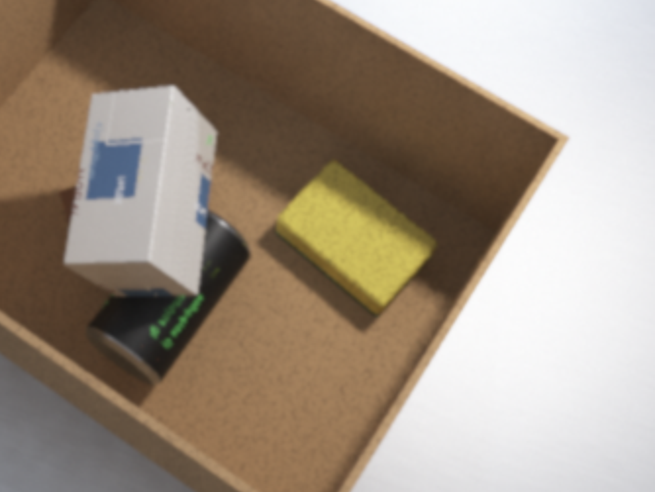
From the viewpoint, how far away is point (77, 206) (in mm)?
669

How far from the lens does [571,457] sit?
30.48 inches

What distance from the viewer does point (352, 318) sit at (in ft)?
2.598

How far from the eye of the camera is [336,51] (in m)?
0.735

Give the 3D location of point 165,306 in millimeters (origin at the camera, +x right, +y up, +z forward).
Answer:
(-112, -42, 715)

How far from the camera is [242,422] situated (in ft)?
2.483

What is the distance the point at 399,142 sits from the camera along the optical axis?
0.794m

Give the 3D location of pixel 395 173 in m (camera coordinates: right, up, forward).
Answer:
(0.054, 0.058, 0.837)

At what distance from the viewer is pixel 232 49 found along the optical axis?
32.36 inches

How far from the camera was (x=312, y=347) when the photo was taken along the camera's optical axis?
0.781m
